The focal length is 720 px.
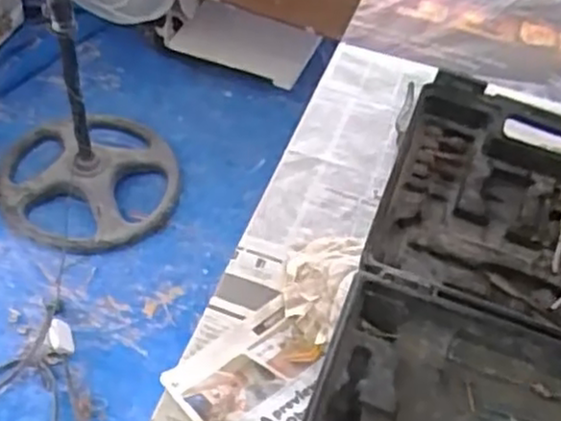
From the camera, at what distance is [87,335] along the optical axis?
167.9cm

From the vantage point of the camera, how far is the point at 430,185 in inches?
36.35

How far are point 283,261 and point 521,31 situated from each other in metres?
0.650

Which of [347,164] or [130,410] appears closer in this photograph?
[347,164]

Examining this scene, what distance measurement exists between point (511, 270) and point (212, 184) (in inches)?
50.73

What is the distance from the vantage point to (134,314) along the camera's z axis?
1.738 m

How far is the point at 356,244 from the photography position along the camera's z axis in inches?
35.39

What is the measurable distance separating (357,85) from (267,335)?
1.515ft

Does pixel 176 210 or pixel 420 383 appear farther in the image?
pixel 176 210

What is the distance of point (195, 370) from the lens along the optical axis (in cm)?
77.0

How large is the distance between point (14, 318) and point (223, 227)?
57.8cm

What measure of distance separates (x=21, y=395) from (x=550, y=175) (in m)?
1.194

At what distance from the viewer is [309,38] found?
2.074 metres

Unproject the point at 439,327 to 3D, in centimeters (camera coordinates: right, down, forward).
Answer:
(16.9, 12.7, 78.0)

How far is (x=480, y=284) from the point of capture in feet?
2.742

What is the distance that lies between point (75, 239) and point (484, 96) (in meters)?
1.188

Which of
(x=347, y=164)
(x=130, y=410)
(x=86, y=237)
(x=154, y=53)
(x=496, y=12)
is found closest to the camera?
(x=347, y=164)

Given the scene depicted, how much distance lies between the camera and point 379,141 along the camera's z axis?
1.037 meters

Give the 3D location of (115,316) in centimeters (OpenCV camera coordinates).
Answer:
(-40.4, 26.1, 172.8)

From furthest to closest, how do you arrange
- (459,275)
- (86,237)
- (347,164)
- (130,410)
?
(86,237) > (130,410) > (347,164) > (459,275)

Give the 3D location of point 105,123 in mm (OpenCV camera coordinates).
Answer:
(-518, -251, 2128)

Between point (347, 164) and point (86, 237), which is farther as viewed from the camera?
point (86, 237)

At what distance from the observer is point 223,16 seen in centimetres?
216.6
